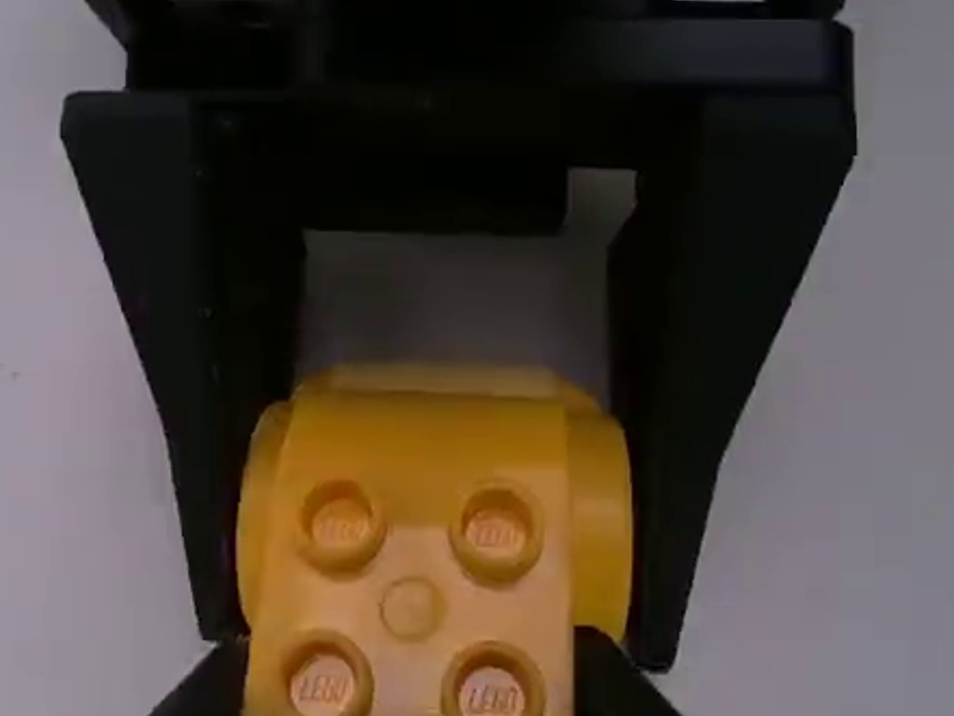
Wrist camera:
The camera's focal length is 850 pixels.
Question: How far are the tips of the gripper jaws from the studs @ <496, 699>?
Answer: 17 mm

